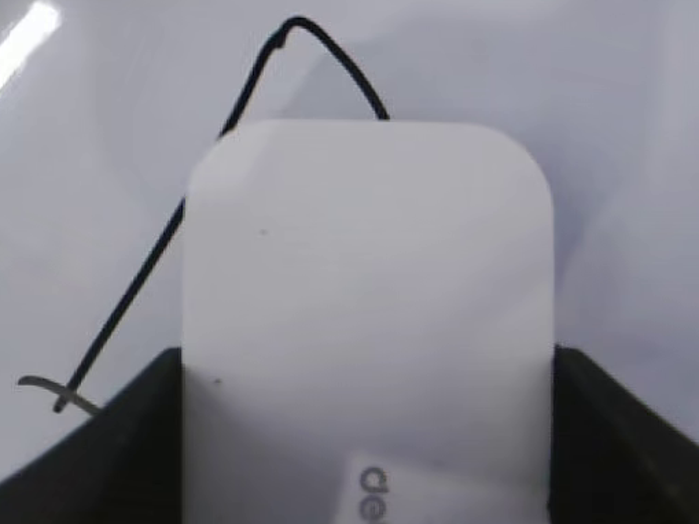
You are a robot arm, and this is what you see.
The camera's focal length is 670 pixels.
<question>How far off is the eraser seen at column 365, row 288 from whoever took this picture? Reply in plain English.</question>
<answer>Measured from the camera, the eraser seen at column 365, row 288 is 10.9 cm away.</answer>
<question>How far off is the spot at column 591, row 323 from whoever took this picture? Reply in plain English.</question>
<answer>Measured from the camera, the spot at column 591, row 323 is 13.3 cm away.</answer>
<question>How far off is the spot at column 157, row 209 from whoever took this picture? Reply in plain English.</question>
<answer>Measured from the camera, the spot at column 157, row 209 is 13.8 cm away.</answer>
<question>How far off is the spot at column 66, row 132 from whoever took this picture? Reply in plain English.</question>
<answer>Measured from the camera, the spot at column 66, row 132 is 13.7 cm away.</answer>
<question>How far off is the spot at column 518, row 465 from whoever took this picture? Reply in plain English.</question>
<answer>Measured from the camera, the spot at column 518, row 465 is 11.1 cm away.</answer>
